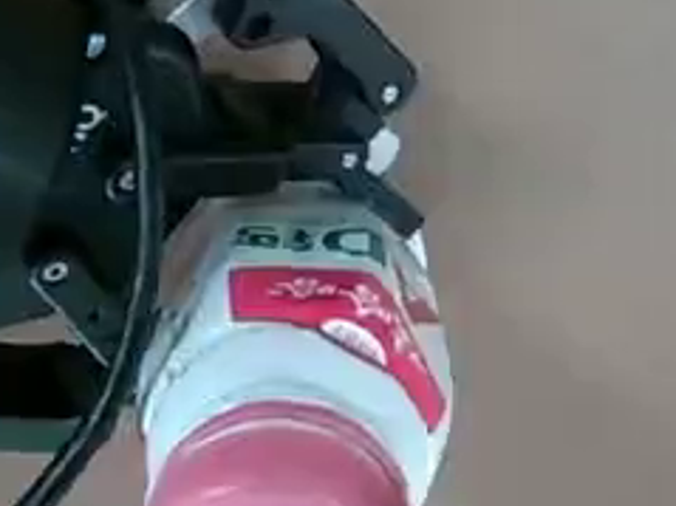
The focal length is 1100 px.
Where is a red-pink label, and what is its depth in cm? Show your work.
Location: (352, 309)
Endpoints: (250, 266), (427, 366)
Size in the image = √((427 - 250)² + (366 - 266)²) = 203 px
Actual size ≈ 3.7 cm
Distance from the camera = focal length · actual size / size in the image = 1100 · 3.7 / 203 = 20.0 cm
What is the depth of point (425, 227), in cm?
34.4
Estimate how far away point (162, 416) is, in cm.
17.8
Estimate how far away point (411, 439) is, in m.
0.176
